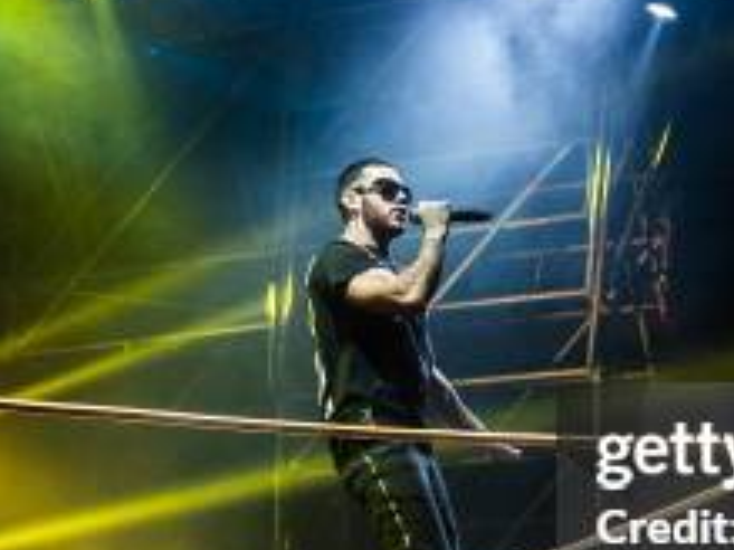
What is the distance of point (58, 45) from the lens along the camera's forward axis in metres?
10.2

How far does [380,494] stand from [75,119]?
287 inches

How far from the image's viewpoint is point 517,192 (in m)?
9.41

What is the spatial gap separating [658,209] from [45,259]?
4.84 metres

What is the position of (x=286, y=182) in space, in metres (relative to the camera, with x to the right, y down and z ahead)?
(-0.52, -0.60, 9.73)

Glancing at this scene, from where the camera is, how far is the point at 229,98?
10364mm

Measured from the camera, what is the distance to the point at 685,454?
9242 millimetres

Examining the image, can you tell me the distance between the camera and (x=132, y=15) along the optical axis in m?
9.81

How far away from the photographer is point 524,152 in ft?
30.2

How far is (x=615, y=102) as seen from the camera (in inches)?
344

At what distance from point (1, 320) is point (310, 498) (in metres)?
3.75

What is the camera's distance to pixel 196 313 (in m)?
11.7

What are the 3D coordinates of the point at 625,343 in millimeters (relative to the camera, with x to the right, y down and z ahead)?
(1611, 428, 9329)

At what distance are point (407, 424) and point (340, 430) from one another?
395mm

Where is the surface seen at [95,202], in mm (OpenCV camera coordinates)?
(-2006, -534, 11048)

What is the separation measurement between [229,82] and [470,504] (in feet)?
11.2

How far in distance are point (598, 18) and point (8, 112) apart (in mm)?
4302

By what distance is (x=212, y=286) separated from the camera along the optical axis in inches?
460
